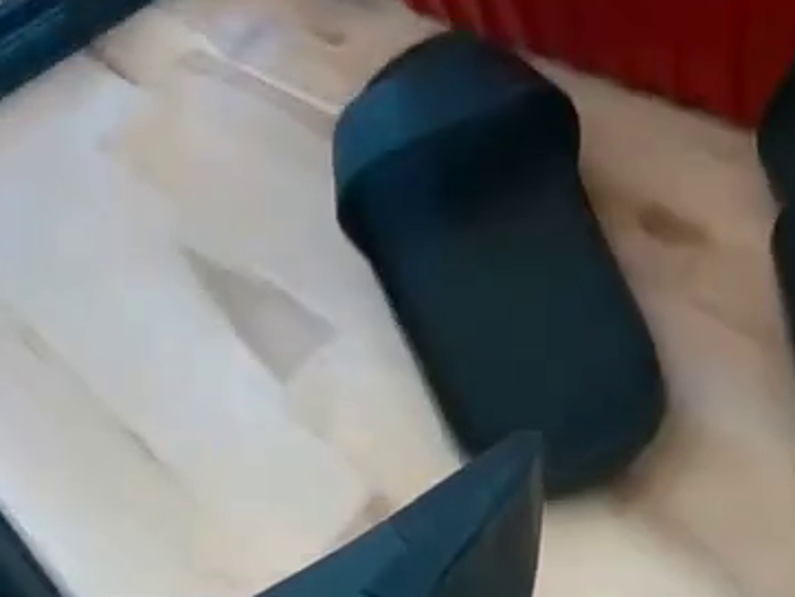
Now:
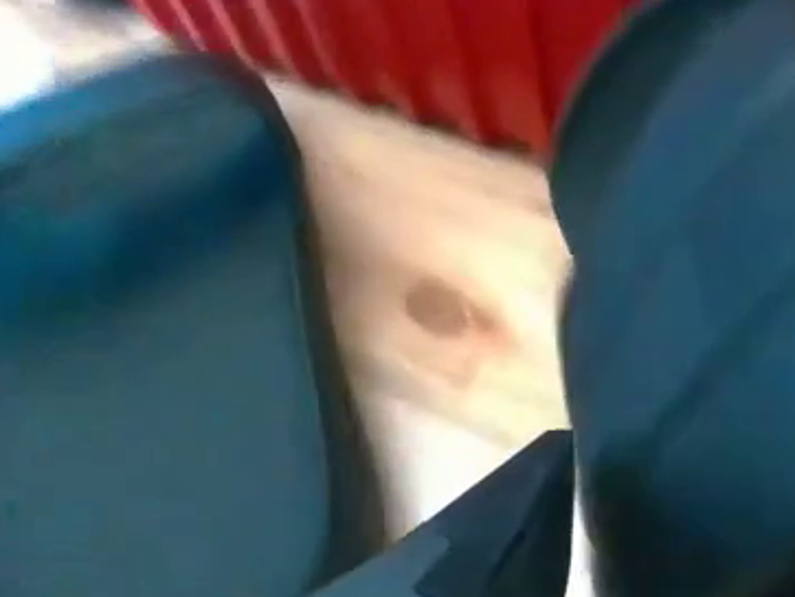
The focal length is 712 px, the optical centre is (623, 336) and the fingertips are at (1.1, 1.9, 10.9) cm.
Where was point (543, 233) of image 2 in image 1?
[728, 174]
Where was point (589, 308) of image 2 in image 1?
out of view
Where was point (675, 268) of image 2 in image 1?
out of view
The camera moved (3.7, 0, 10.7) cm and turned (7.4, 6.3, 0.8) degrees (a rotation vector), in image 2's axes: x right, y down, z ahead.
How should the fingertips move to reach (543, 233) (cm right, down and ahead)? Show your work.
Match in image 1: (728, 174)
Lens distortion: small
Without the rotation = (728, 174) rotated by (-7.4, -6.3, -0.8) degrees = (646, 269)
Parallax in x = 646 - 543 = 103 px
Pixels from centre = 646 - 623 = 23 px
Depth = (focal length * move right - pixels from centre * move ahead) / parallax = (712 * 3.7 - 23 * 10.7) / 103 = (2634.4 - 246.1) / 103 = 2388.3 / 103 = 23.2 cm
Right of the camera = (x - centre x) * depth / focal length = (543 - 623) * 23.2 / 712 = -2.6 cm
Down from the camera = (y - centre y) * depth / focal length = (233 - 336) * 23.2 / 712 = -3.4 cm
Offset = (right, down, depth) - fingertips = (-2.6, -3.4, 23.2) - (1.1, 1.9, 10.9) = (-3.7, -5.3, 12.3) cm
Between the fingers? no
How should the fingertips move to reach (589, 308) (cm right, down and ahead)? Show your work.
Match in image 1: out of view, so can't triangulate
Estimated depth ~ 11.6 cm
Right of the camera = (x - centre x) * depth / focal length = (589 - 623) * 11.6 / 712 = -0.6 cm
Down from the camera = (y - centre y) * depth / focal length = (308 - 336) * 11.6 / 712 = -0.5 cm
Offset = (right, down, depth) - fingertips = (-0.6, -0.5, 11.6) - (1.1, 1.9, 10.9) = (-1.7, -2.4, 0.7) cm
Between the fingers? no
